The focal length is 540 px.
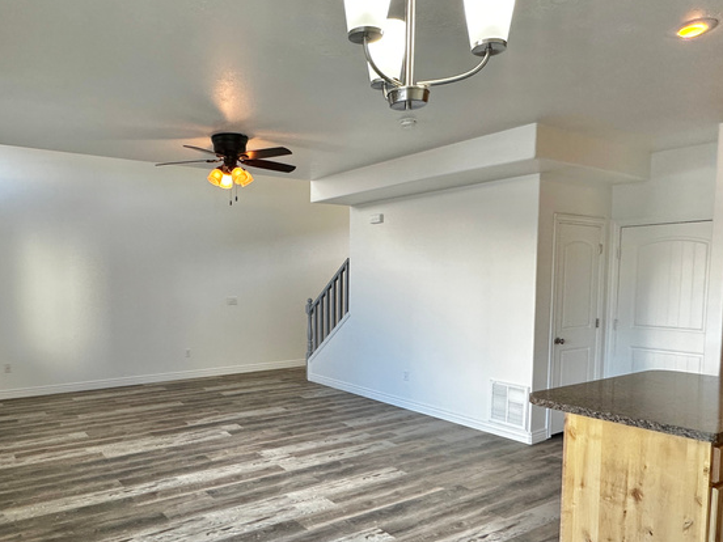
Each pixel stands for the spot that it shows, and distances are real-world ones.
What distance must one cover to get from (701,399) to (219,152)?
11.7ft

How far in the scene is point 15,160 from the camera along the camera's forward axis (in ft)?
19.5

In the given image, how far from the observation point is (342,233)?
907 cm

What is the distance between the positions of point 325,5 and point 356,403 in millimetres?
4678

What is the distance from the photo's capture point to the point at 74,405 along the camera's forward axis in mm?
5641

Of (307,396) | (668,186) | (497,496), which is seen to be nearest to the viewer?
(497,496)

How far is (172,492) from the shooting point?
3484mm

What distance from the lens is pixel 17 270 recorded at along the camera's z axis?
19.5ft

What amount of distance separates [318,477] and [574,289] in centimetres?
309

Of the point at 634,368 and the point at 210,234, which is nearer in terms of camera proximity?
the point at 634,368

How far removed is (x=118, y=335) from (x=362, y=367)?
3220 mm

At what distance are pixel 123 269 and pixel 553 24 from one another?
5742mm

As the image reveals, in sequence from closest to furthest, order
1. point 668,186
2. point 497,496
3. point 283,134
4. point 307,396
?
point 497,496 < point 283,134 < point 668,186 < point 307,396

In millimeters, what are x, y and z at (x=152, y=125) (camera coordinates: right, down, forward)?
(-1677, -1138, 4184)

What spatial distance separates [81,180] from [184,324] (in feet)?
7.57

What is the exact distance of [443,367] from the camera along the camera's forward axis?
5.86 meters

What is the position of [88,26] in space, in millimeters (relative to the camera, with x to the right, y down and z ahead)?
(-1318, -1156, 2520)

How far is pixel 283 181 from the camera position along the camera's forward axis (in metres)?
8.19

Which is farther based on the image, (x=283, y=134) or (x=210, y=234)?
(x=210, y=234)

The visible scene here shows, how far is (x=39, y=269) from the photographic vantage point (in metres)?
6.11

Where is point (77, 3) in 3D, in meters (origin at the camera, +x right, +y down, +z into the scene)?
(-1.25, -1.16, 2.31)

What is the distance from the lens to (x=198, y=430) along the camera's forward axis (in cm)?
495

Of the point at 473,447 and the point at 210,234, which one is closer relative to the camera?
the point at 473,447
